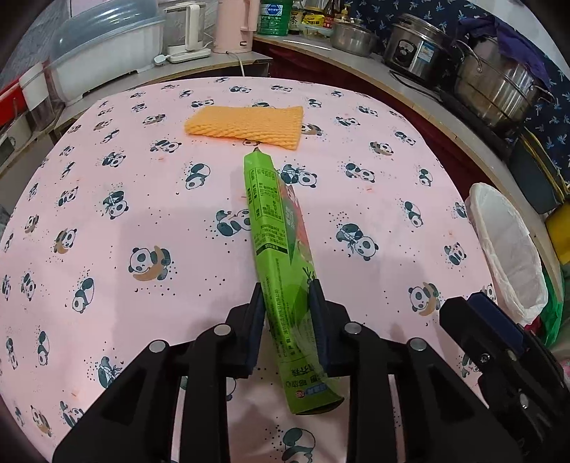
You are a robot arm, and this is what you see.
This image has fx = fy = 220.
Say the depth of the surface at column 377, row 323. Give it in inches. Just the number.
5.4

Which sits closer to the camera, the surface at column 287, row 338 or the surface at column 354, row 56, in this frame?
surface at column 287, row 338

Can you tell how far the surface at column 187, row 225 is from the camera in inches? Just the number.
6.3

